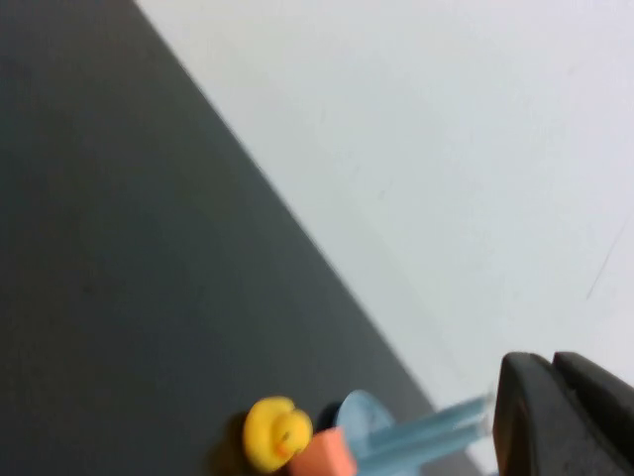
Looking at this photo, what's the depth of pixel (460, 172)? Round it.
The depth at pixel (460, 172) is 25 inches.

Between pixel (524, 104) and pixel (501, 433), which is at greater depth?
Between pixel (524, 104) and pixel (501, 433), the more distant from the lens is pixel (524, 104).

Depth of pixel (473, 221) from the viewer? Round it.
From where the picture was taken, pixel (473, 221) is about 26 inches away.

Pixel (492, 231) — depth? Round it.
The camera is separated from pixel (492, 231) by 26 inches.

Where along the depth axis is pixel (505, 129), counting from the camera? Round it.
Pixel (505, 129) is at a depth of 24 inches.

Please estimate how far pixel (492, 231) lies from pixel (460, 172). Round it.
Going straight from pixel (492, 231) to pixel (460, 172) covers 3 inches.

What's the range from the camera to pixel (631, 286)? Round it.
Pixel (631, 286) is at a depth of 27 inches.

